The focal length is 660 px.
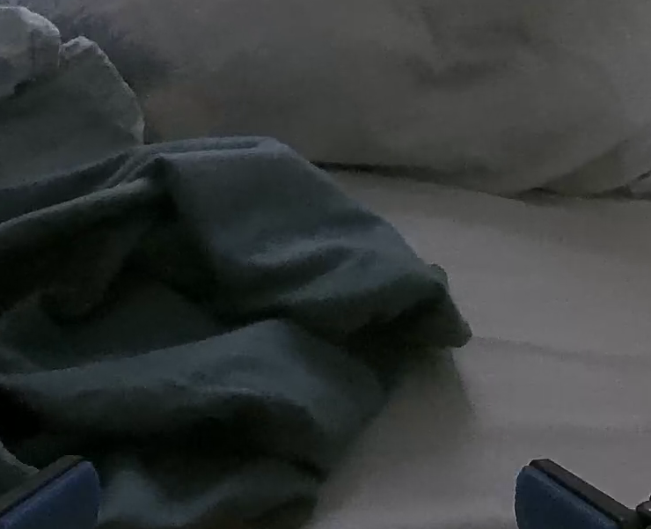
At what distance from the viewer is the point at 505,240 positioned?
1.535ft

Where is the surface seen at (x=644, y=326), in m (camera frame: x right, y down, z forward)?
(0.204, 0.036, 0.387)

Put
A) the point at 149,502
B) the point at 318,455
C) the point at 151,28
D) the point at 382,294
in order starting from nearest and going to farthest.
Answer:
the point at 149,502 < the point at 318,455 < the point at 382,294 < the point at 151,28

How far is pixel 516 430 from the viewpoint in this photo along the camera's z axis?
0.276 meters

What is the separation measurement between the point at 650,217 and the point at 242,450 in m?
0.521

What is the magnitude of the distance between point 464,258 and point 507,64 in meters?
0.224

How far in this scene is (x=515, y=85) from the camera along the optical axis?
0.555 metres

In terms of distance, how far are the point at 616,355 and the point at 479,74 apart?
0.962ft

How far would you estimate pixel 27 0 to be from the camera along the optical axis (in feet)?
1.539

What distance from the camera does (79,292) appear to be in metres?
0.248

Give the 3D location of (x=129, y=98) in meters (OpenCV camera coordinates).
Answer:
(-0.133, -0.115, 0.429)

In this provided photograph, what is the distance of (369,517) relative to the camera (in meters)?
0.218

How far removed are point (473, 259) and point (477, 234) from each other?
44 mm

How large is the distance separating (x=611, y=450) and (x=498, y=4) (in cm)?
42.5

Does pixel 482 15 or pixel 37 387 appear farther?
pixel 482 15

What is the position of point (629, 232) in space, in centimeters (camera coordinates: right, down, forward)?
(26.8, -3.2, 54.0)

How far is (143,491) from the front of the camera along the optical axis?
191 millimetres

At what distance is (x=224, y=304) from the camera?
25.6 centimetres

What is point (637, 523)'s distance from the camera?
9.4cm

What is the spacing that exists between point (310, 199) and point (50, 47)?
210 mm

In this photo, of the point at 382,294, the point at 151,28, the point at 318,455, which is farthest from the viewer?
the point at 151,28

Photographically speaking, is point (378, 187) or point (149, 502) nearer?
point (149, 502)

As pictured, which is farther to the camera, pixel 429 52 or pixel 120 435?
pixel 429 52
